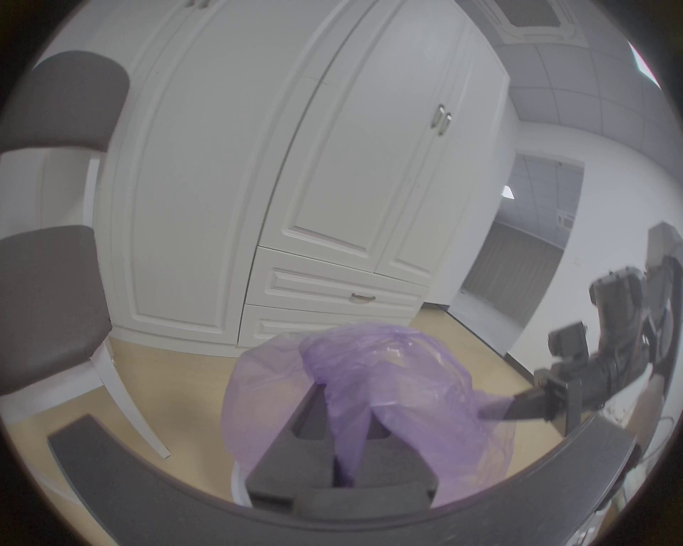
[request] For this image, is pixel <221, 170> less than 21 centimetres away from the camera?
[reply] No.
[request] From the camera's viewpoint, is pixel <397, 121> closer in than pixel <471, 342>?
[reply] Yes.
[request] In this picture, how far from the camera is pixel <322, 139>? No need to be exact. Write numbers in words.
[reply] Thirty-nine centimetres.
[request] what depth is pixel <204, 324> at
No need to be exact. Write numbers in words.
[reply] Forty-eight centimetres.
[request] Distance to pixel <408, 177> exceeds distance to pixel <346, 154> by how much? No need to be exact. Write numbers in words.
[reply] Ten centimetres.
[request] Please compute the straight-line distance between pixel <204, 324> and pixel <471, 342>. No need to be exact. Write numbers in words.
[reply] Two hundred twenty centimetres.
[request] What is the true 3D distance from pixel <346, 154> to pixel <408, 177>? No need to be exact. Write numbers in words.
[reply] Twenty-three centimetres.
